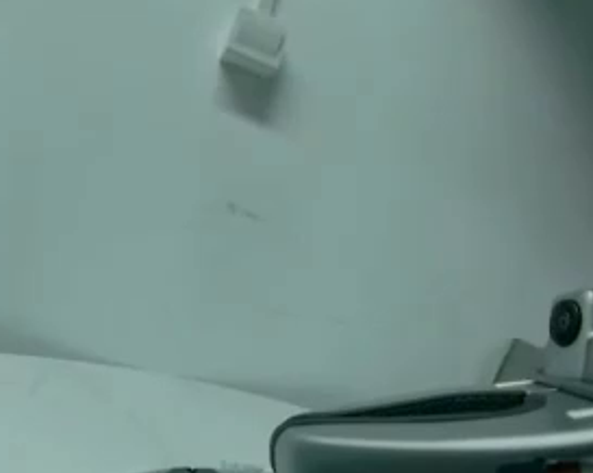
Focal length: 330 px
- If I'm looking through this camera, how far away is point 220,456?
- 35.9 cm
- How far is point 205,226 from where the picture was taken?
- 52.0 cm
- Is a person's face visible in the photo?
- No
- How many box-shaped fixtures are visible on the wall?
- One
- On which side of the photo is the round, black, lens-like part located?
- The right side
- How far is the white box at 248,42 from where the picture was taken?
- 48.3 cm
- 21 cm: is point 16,213 farther than that from the camera? True or false?
- true
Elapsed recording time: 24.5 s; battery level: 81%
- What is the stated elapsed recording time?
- 24.5 s
